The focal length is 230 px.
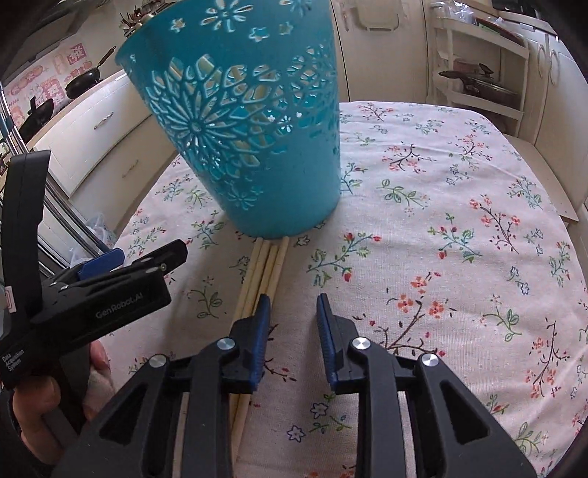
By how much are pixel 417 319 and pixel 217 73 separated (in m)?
0.154

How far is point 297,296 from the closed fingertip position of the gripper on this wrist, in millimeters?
9

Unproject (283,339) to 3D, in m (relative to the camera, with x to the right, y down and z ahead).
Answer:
(-0.006, 0.053, 0.122)

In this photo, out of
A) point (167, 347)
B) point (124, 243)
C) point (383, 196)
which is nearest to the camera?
point (167, 347)

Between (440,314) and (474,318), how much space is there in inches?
0.96

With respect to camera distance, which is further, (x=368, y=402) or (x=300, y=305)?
(x=300, y=305)

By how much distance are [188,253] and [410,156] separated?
225mm

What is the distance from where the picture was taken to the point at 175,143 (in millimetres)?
106

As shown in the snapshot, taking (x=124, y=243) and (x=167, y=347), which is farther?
(x=124, y=243)

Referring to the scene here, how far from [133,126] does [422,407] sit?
143.6cm

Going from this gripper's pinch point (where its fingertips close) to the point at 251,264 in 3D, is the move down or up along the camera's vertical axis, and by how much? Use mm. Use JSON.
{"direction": "up", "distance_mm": 24}

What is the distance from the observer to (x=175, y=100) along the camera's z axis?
0.075 m

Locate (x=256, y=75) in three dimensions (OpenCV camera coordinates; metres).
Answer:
(-0.015, -0.069, 0.071)

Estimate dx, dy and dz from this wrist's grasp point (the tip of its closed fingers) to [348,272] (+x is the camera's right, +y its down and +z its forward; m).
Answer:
(0.033, -0.020, 0.010)

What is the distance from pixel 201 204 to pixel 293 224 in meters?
0.114

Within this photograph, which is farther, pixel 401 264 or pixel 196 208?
pixel 196 208

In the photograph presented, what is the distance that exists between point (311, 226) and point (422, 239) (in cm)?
8.0

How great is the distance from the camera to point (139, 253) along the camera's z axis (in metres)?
0.196

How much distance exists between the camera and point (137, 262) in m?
0.109

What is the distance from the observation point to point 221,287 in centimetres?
15.3

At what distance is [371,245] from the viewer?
0.476ft

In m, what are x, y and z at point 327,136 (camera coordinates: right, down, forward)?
(0.019, -0.062, 0.116)

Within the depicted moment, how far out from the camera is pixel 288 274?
0.147 m

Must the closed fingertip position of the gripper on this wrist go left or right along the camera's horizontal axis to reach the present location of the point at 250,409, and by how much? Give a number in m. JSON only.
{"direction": "left", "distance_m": 0.026}

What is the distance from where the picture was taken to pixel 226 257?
0.167 meters

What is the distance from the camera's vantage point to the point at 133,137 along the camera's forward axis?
0.915m

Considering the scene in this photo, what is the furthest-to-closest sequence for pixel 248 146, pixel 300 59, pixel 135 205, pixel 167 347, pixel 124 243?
pixel 135 205 > pixel 124 243 > pixel 167 347 > pixel 248 146 > pixel 300 59
